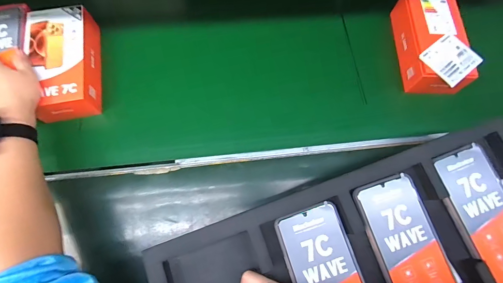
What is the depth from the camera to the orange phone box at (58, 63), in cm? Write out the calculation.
Edges: (63, 6), (63, 121)
True size across the view ≈ 19.2 cm
Size in pixels = 121 - 6 = 115 px
Focal length ≈ 270 px
Distance = focal length · true size / size in pixels = 270 · 19.2 / 115 = 45.1 cm
